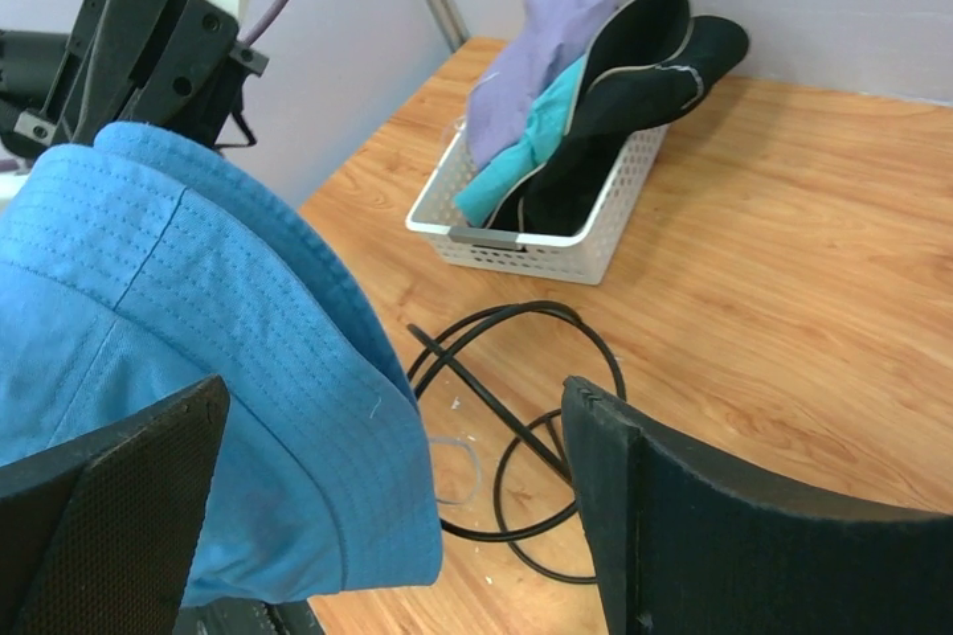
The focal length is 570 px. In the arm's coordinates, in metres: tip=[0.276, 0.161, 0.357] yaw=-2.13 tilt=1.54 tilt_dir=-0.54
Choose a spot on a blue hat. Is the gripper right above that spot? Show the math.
Blue hat: pixel (148, 278)
Going straight down, the gripper lands at: (625, 622)
Gap right in the picture ≈ -0.083 m
Gap up in the picture ≈ 0.050 m
Picture right, in the arm's axes = (cos(yaw), sin(yaw)) = (cos(-2.13), sin(-2.13)) = (-0.531, -0.848)
Picture up, in the arm's axes = (-sin(yaw), cos(yaw)) = (0.848, -0.531)
Move = gap right * picture right + gap up * picture up = -0.083 * (-0.531, -0.848) + 0.050 * (0.848, -0.531) = (0.086, 0.044) m
New position = tip + move = (0.276, 0.161) + (0.086, 0.044) = (0.362, 0.205) m
Length of the move = sqrt(0.086^2 + 0.044^2) = 0.097 m
Lined up (within 0.02 m)? 0.097 >= 0.02, so no
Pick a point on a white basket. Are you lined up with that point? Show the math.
White basket: pixel (569, 258)
Going straight down, the gripper lands at: (625, 622)
Gap right in the picture ≈ 0.020 m (as if seen from straight overhead; perspective puts the point's pixel left of the landing spot)
Gap up in the picture ≈ 0.292 m
Picture right, in the arm's axes = (cos(yaw), sin(yaw)) = (cos(-2.13), sin(-2.13)) = (-0.531, -0.848)
Picture up, in the arm's axes = (-sin(yaw), cos(yaw)) = (0.848, -0.531)
Move = gap right * picture right + gap up * picture up = 0.020 * (-0.531, -0.848) + 0.292 * (0.848, -0.531) = (0.237, -0.172) m
New position = tip + move = (0.276, 0.161) + (0.237, -0.172) = (0.513, -0.011) m
Length of the move = sqrt(0.237^2 + (-0.172)^2) = 0.293 m
Lined up (within 0.02 m)? 0.293 >= 0.02, so no
